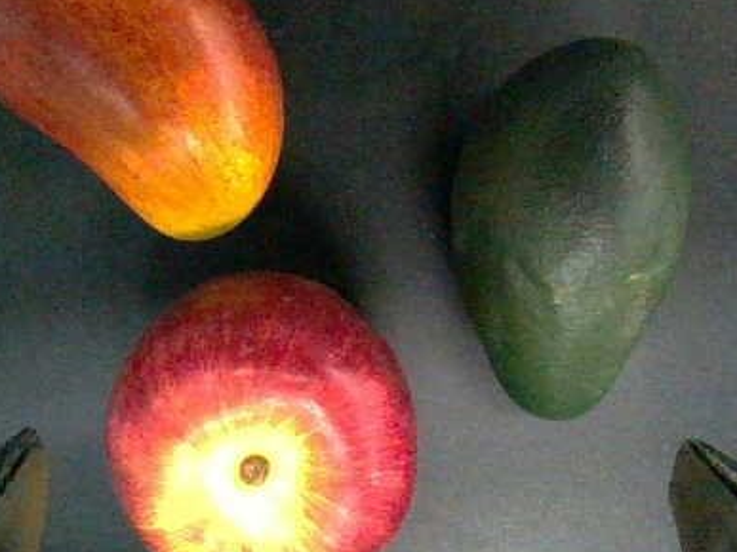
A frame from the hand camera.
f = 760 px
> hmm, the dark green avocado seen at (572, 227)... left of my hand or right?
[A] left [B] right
[B] right
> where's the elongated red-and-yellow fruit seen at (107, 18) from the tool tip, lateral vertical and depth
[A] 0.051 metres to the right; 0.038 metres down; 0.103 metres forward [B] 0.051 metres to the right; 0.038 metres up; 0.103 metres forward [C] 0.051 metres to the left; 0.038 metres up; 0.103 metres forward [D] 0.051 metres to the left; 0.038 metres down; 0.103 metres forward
[C] 0.051 metres to the left; 0.038 metres up; 0.103 metres forward
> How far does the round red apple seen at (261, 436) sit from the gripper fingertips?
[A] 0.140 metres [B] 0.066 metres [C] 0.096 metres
[B] 0.066 metres
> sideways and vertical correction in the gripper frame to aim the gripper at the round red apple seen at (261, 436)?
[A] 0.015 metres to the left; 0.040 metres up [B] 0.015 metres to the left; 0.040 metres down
[B] 0.015 metres to the left; 0.040 metres down
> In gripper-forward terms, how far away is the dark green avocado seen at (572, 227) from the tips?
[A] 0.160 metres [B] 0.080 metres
[B] 0.080 metres
